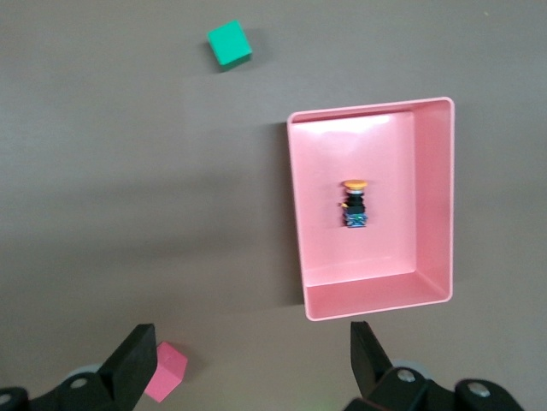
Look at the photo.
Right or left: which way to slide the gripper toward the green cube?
left
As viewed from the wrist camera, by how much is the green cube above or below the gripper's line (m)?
up 0.260
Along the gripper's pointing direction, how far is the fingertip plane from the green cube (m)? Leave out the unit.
0.347
